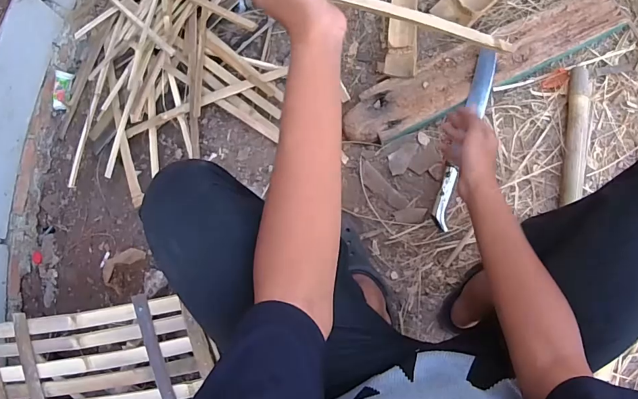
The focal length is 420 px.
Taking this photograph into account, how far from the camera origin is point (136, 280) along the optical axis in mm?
867

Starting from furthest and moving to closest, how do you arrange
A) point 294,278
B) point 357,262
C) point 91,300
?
1. point 91,300
2. point 357,262
3. point 294,278

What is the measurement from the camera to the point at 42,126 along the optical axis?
3.082 ft

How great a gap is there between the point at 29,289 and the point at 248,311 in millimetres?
940

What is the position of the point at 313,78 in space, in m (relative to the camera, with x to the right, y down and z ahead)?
(-0.006, -0.105, 0.354)

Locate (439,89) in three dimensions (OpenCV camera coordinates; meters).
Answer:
(0.233, -0.214, 0.769)

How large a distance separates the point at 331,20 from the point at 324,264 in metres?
0.223

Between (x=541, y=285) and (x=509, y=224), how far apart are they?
0.093m

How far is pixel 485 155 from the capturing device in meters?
0.517

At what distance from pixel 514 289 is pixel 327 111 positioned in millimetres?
274

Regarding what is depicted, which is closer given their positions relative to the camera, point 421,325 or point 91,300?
point 421,325

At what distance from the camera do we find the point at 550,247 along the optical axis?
46.5 cm

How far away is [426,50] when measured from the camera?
821 millimetres

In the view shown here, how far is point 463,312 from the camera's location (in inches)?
26.53

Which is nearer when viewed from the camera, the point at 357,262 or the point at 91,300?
the point at 357,262

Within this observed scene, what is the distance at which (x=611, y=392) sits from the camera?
10.80 inches

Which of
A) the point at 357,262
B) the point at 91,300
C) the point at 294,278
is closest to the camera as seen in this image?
the point at 294,278

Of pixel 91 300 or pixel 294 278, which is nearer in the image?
pixel 294 278

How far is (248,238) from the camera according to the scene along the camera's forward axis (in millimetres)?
375

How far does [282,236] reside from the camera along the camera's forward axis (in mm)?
366

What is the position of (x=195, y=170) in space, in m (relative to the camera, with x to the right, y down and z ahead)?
(-0.122, -0.027, 0.399)

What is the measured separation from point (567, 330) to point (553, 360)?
37 mm

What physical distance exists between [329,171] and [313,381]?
185 mm
